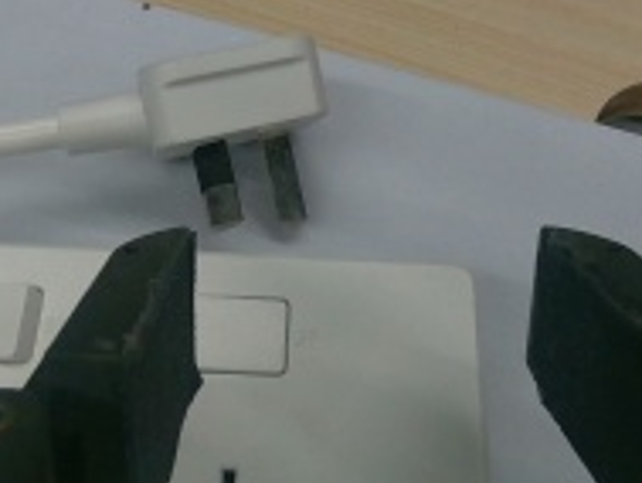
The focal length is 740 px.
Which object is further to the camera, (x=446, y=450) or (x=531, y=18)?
(x=531, y=18)

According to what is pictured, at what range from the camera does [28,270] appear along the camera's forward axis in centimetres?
13.1

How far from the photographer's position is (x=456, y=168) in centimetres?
17.1

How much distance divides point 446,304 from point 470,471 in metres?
0.028

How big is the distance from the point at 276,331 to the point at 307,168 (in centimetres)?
5.4

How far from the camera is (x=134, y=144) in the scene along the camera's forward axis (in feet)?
0.486

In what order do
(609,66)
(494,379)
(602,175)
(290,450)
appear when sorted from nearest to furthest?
(290,450), (494,379), (602,175), (609,66)

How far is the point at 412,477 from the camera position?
4.68 inches

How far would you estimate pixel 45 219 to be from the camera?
0.534 feet

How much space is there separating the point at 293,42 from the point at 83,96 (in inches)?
2.57

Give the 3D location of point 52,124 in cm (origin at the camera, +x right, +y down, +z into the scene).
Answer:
(-5.3, -2.3, 14.5)

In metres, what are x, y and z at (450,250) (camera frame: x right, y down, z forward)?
(0.028, 0.002, 0.162)

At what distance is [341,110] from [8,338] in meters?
0.092

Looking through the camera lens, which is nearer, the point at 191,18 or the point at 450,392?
the point at 450,392

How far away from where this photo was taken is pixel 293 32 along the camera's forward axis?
21.6cm

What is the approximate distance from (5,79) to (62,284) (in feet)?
0.250

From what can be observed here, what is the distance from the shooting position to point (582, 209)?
168 millimetres

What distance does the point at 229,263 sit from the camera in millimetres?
133

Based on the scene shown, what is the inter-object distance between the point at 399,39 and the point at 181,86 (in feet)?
0.322

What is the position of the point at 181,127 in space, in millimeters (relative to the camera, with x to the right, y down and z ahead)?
(-26, -21, 137)

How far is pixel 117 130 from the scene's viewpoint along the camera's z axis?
0.145 m

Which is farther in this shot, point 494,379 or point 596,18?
point 596,18

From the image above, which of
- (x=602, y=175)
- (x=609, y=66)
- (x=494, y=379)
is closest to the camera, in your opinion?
(x=494, y=379)
